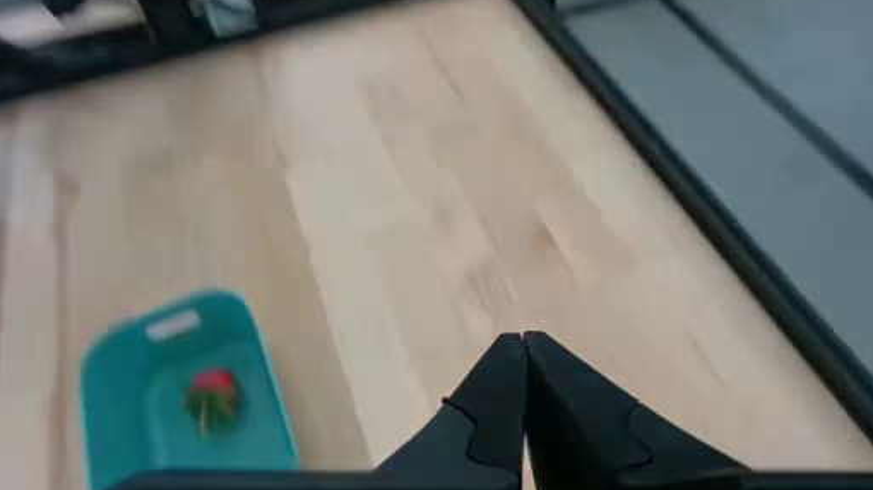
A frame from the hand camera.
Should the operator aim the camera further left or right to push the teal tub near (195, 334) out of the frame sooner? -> right
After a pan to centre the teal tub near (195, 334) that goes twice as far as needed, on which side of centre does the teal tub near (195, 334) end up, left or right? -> right
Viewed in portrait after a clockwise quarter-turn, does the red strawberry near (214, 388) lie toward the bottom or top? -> top
